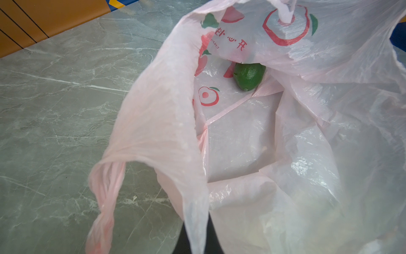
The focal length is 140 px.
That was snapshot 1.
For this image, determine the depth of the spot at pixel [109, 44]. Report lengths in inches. about 15.6 inches
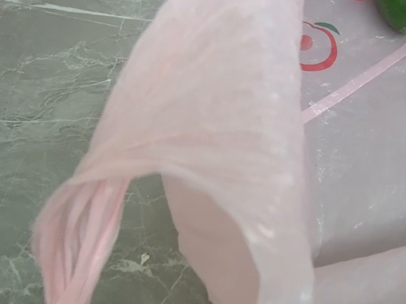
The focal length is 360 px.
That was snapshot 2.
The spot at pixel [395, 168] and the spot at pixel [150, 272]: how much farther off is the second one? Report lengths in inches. about 1.5 inches
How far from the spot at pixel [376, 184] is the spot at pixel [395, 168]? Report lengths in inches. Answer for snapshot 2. about 0.8 inches
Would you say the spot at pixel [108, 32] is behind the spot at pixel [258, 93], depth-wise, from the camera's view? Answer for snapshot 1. yes
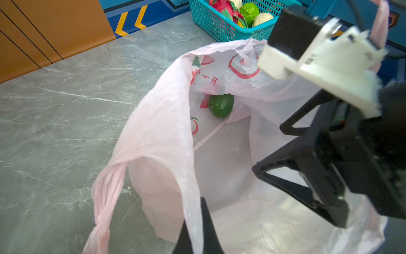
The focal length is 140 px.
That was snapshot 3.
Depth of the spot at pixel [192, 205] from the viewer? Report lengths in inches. about 3.0 inches
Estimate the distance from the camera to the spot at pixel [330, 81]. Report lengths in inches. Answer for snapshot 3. about 4.0 inches
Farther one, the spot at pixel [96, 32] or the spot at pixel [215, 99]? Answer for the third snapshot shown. the spot at pixel [96, 32]
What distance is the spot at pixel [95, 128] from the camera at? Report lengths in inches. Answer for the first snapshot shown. about 11.7 inches
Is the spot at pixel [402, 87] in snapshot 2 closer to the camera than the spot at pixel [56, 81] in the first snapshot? yes
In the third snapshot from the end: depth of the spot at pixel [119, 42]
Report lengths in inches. about 15.7 inches
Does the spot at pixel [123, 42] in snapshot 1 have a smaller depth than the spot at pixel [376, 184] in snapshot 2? no
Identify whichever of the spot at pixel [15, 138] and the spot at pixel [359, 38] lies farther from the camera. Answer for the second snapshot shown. the spot at pixel [15, 138]
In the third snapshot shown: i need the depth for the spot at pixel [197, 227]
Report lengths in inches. about 2.7 inches
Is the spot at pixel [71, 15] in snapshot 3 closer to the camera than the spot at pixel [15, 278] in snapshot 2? no
